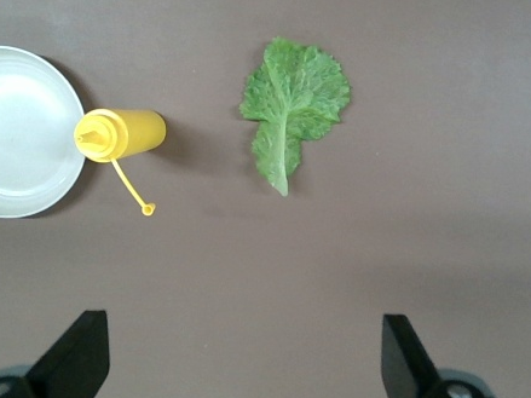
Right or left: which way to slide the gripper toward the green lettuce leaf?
Right
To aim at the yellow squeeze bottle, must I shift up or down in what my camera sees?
Up
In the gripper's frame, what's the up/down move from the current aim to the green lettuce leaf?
Up by 86 mm
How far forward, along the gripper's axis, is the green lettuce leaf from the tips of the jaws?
379 mm
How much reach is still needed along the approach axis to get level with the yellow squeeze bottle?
252 mm
